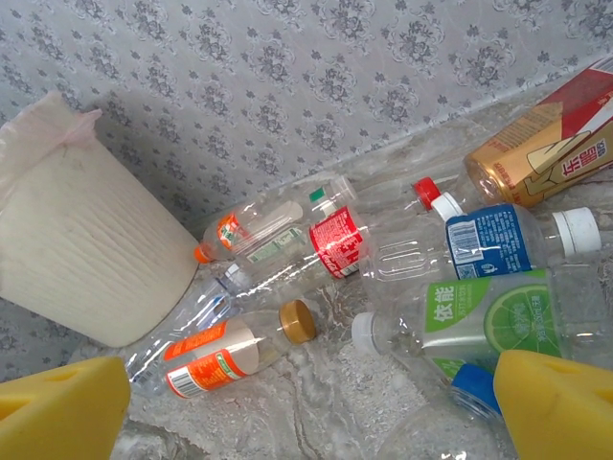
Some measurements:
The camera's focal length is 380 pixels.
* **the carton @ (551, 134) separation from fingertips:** 28.2 centimetres
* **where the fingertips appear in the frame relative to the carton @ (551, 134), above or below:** below
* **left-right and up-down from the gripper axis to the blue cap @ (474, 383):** right by 9.5 centimetres; down by 9.8 centimetres
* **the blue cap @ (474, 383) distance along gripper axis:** 8.5 centimetres
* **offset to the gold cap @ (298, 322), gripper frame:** left by 0.9 centimetres; down by 14.7 centimetres; forward by 20.0 centimetres
